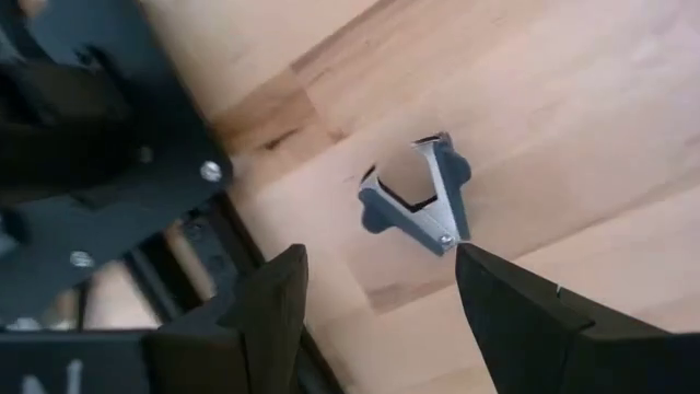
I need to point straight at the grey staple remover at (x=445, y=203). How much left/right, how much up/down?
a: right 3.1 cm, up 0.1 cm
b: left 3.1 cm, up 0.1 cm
a
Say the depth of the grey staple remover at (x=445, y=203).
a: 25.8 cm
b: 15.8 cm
b
